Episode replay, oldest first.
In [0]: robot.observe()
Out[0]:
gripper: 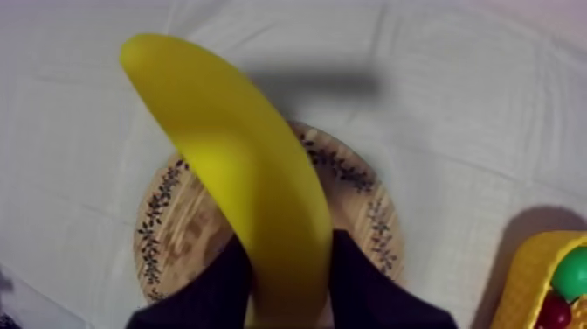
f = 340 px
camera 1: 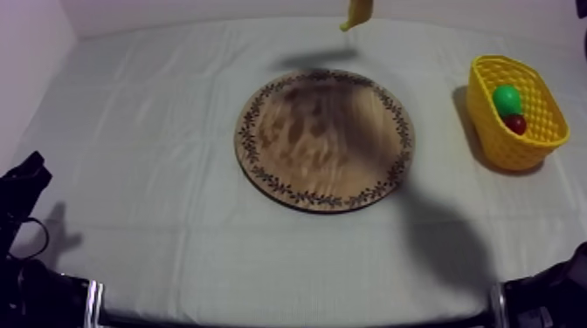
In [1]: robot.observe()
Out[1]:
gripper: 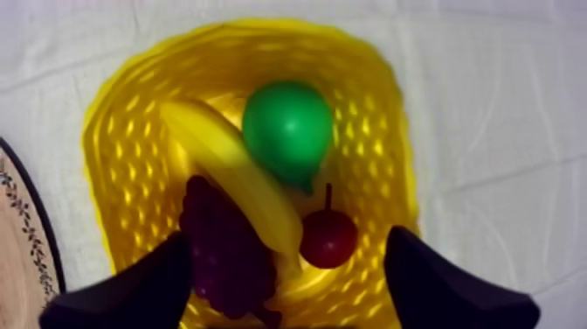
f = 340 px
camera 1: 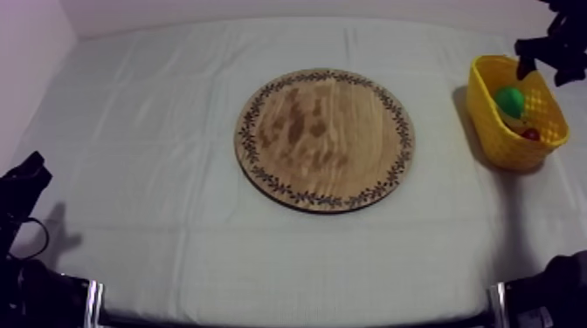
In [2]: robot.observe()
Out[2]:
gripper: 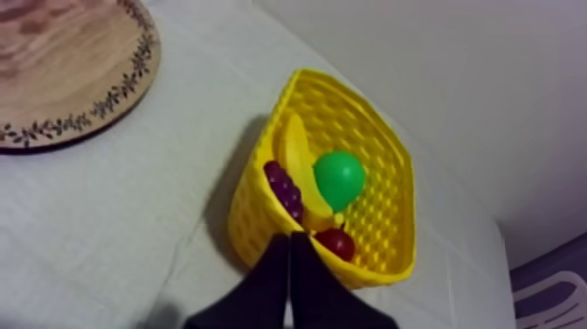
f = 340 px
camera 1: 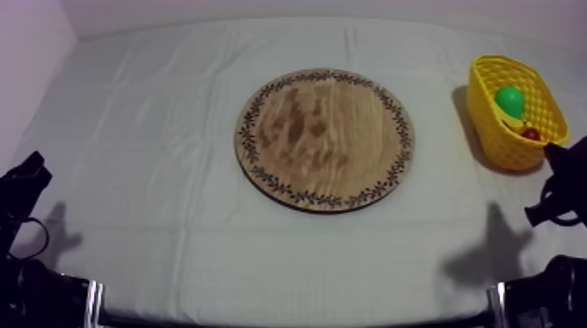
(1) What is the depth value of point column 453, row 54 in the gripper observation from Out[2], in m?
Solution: Roughly 0.574 meters.
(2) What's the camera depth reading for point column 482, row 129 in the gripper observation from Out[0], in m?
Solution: That's 0.348 meters.
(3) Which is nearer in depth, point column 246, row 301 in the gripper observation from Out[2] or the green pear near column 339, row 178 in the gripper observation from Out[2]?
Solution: Should be point column 246, row 301 in the gripper observation from Out[2].
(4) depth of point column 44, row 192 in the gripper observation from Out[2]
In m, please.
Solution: Depth: 0.217 meters.
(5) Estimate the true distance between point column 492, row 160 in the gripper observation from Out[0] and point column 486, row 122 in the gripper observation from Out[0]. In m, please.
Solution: Roughly 0.045 meters.
